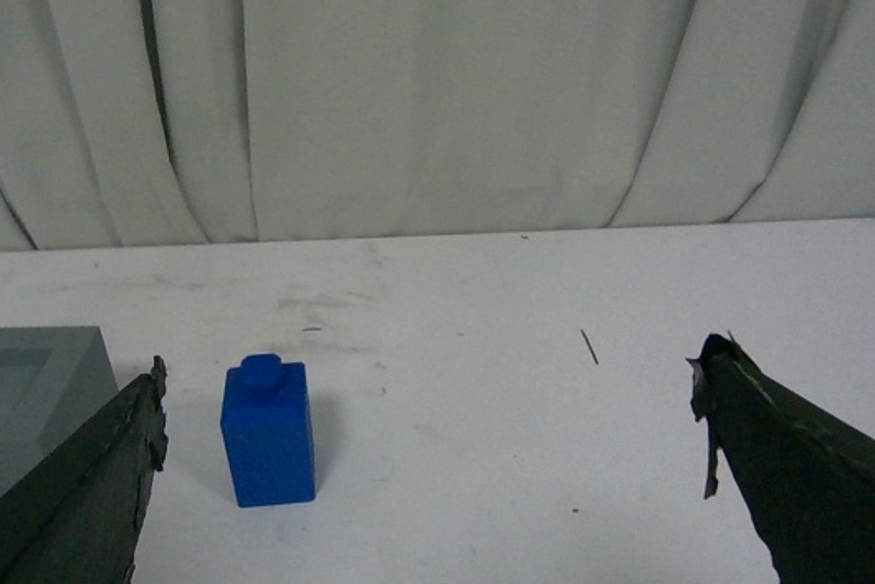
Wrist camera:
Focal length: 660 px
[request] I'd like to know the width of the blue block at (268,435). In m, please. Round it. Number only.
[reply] 0.05
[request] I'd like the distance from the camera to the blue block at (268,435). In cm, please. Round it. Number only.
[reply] 35
